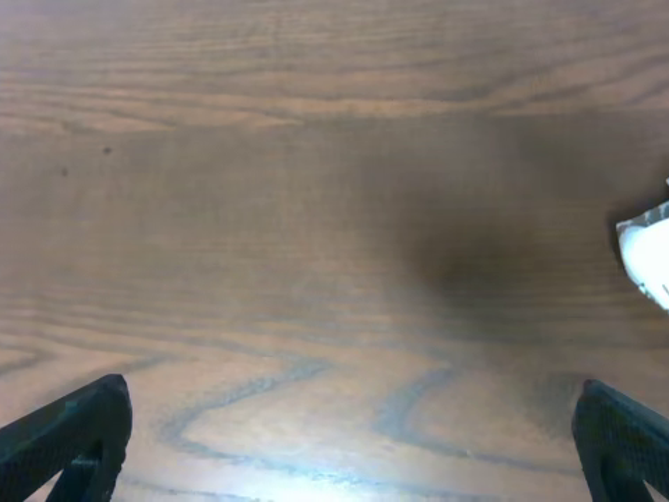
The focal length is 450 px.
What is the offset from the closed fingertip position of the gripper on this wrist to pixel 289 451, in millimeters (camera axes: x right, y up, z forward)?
(-30, -86, 179)

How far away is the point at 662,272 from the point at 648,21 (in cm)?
20.9

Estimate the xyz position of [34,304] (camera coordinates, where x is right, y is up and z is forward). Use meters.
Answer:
(-0.219, -0.039, 0.335)

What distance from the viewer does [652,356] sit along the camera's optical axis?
0.255 metres

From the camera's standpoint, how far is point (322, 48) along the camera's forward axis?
1.202ft

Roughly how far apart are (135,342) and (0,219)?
16.4 centimetres

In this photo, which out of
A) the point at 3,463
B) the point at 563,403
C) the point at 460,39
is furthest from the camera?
the point at 460,39

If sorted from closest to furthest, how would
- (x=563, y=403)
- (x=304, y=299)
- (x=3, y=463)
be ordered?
(x=3, y=463) < (x=563, y=403) < (x=304, y=299)

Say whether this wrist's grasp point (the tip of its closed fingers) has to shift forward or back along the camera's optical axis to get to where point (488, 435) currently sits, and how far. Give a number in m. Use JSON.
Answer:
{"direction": "forward", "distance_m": 0.163}

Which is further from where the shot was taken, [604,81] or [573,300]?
[604,81]

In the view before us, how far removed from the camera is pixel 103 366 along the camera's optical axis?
31.1 cm

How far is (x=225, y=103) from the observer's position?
364mm

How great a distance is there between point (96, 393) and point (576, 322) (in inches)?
10.45

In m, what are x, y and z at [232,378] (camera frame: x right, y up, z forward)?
(-0.066, -0.082, 0.293)

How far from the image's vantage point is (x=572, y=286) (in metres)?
0.276

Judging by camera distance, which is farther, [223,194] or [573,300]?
[223,194]

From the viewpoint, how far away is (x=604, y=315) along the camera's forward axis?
0.267 meters

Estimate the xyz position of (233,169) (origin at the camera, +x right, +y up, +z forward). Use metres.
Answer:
(-0.076, 0.061, 0.344)

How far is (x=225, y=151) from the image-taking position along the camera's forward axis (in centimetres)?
35.0

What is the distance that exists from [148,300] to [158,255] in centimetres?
3.3

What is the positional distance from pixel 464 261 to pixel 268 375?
146mm

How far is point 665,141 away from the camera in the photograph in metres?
0.294

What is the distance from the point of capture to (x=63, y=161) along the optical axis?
37.3 centimetres

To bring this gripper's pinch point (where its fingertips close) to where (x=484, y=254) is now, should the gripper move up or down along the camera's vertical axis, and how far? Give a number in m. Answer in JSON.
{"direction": "up", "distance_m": 0.032}

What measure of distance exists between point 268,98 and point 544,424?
29.9cm

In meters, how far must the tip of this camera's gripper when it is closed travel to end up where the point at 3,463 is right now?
0.058

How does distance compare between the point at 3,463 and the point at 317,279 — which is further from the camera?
the point at 317,279
